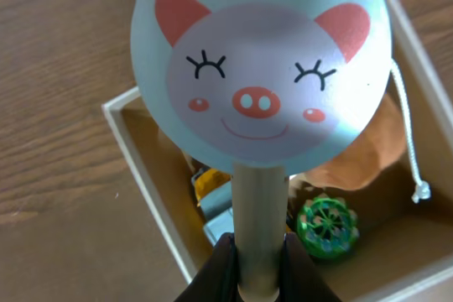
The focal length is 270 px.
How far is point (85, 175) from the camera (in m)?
0.272
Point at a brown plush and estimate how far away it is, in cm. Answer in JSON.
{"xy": [351, 170], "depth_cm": 19.2}
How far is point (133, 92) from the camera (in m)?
0.166
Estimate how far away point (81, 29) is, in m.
0.268
